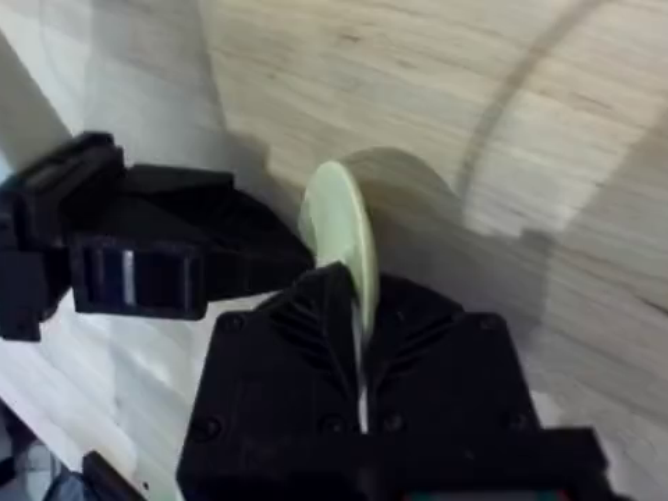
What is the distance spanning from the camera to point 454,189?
0.22 metres

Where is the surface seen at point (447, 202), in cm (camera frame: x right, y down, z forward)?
(5.0, -2.1, 22.0)

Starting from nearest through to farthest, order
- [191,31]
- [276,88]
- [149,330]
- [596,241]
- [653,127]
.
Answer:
[653,127] < [596,241] < [276,88] < [191,31] < [149,330]

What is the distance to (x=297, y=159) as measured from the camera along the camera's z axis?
26.2cm

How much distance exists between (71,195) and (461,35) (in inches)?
6.52

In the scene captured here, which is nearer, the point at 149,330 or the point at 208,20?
the point at 208,20

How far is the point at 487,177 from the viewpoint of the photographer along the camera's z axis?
8.14 inches

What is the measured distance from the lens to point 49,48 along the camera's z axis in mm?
360

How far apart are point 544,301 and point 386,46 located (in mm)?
127

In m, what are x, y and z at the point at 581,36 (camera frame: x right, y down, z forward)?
(0.086, -0.075, 0.173)

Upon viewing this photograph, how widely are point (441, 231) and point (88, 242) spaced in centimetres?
14.6

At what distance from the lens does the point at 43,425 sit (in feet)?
1.87

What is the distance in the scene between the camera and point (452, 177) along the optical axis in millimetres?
216

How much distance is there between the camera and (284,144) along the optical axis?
26.4cm

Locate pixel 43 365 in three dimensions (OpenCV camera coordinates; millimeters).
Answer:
(-289, 115, 524)

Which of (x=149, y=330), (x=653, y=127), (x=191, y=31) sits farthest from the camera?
(x=149, y=330)

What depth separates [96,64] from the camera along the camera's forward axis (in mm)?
335

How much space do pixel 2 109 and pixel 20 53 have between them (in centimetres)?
21.8

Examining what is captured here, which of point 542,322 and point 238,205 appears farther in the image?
point 238,205

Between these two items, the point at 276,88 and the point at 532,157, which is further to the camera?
the point at 276,88

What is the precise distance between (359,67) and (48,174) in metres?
0.14

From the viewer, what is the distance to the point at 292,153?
0.26 m

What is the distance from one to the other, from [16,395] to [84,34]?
0.45 m
